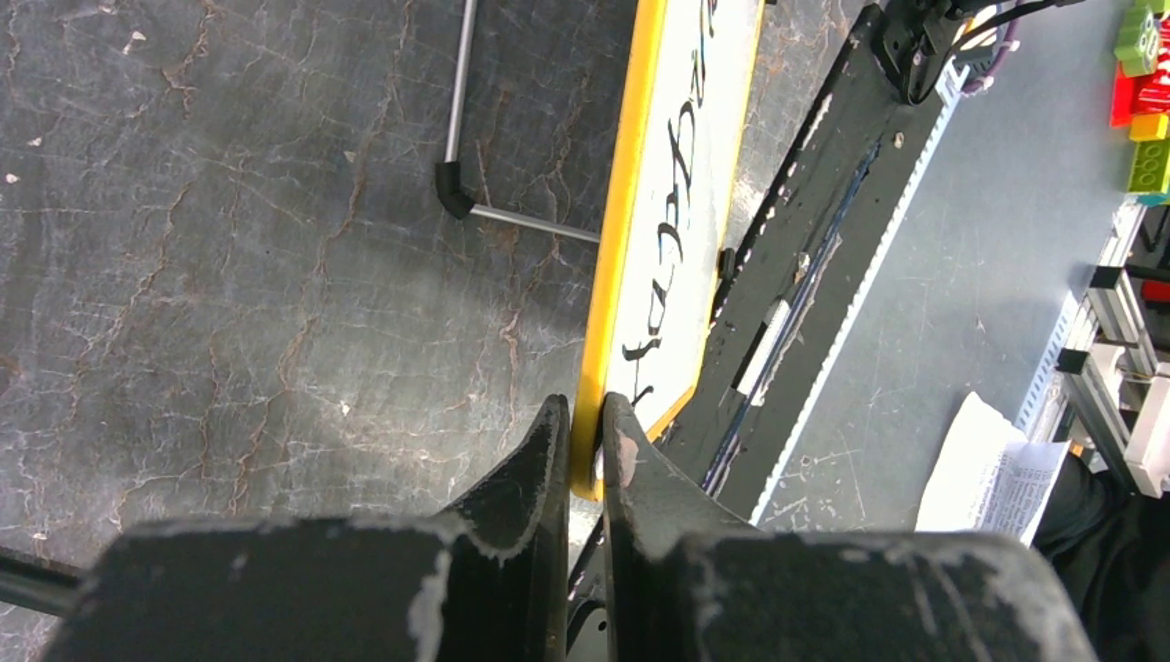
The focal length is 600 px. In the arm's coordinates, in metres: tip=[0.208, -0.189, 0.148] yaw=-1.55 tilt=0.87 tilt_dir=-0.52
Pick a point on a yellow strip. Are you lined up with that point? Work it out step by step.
Yellow strip: at (620, 233)
Spot straight below the gripper: (423, 331)
Gap right in the image ≈ 0.001 m
Gap up in the image ≈ 0.043 m
Image right, in the arm's axes = (cos(yaw), sin(yaw)) = (cos(-1.55), sin(-1.55)) = (0.021, -1.000)
Image up, in the arm's axes = (-sin(yaw), cos(yaw)) = (1.000, 0.021)
Move = gap right × image right + gap up × image up = 0.001 × (0.021, -1.000) + 0.043 × (1.000, 0.021) = (0.043, 0.000) m
Goal = tip + move = (0.208, -0.189) + (0.043, 0.000) = (0.251, -0.189) m
Length of the move = √(0.043² + 0.000²) = 0.043 m
Lined up (within 0.02 m)? 0.043 ≥ 0.02, so no
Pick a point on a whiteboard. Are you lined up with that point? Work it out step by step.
Whiteboard: at (639, 268)
Spot straight below the gripper: (423, 331)
Gap right in the image ≈ 0.013 m
Gap up in the image ≈ 0.035 m
Image right, in the arm's axes = (cos(yaw), sin(yaw)) = (cos(-1.55), sin(-1.55)) = (0.021, -1.000)
Image up, in the arm's axes = (-sin(yaw), cos(yaw)) = (1.000, 0.021)
Move = gap right × image right + gap up × image up = 0.013 × (0.021, -1.000) + 0.035 × (1.000, 0.021) = (0.035, -0.012) m
Goal = tip + move = (0.208, -0.189) + (0.035, -0.012) = (0.243, -0.201) m
Length of the move = √(0.035² + (-0.012)²) = 0.037 m
Lined up (within 0.02 m)? 0.037 ≥ 0.02, so no
